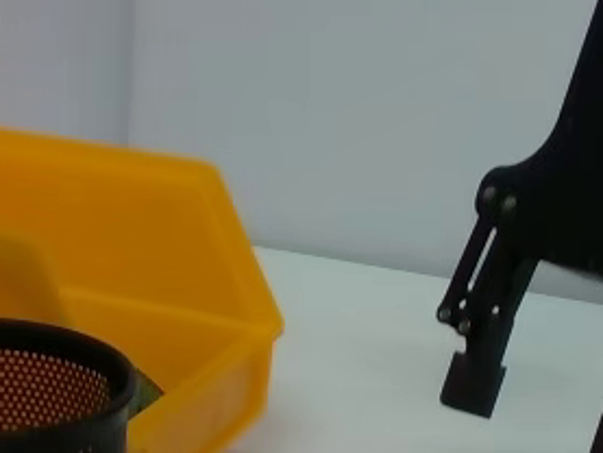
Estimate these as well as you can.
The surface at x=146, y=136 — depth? About 88.6 cm
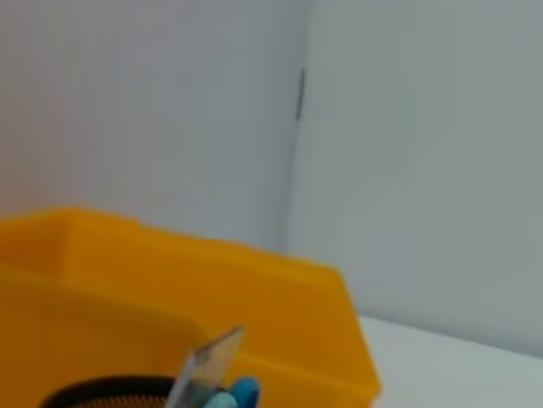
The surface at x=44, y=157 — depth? About 64.1 cm
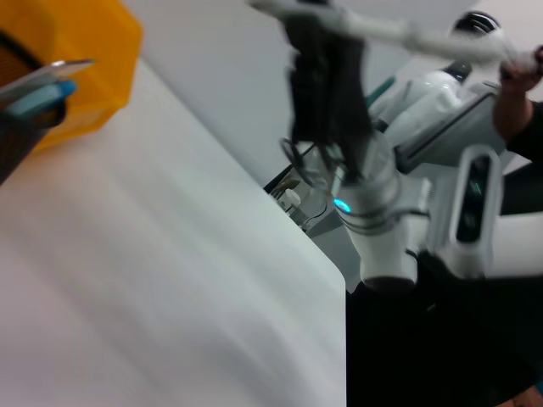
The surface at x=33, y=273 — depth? About 34.8 cm
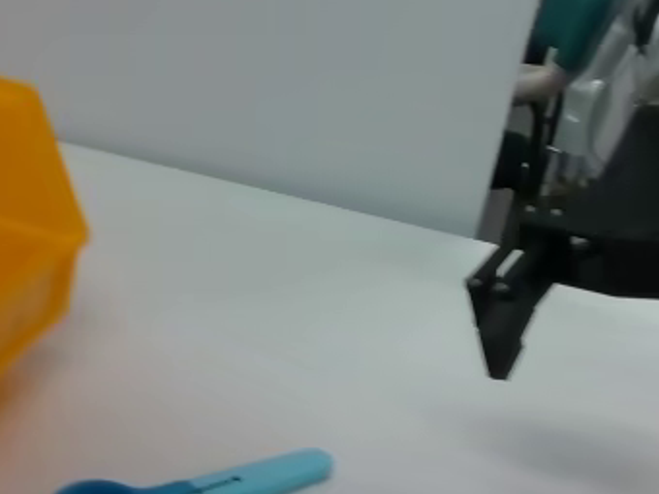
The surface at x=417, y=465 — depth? About 51.2 cm
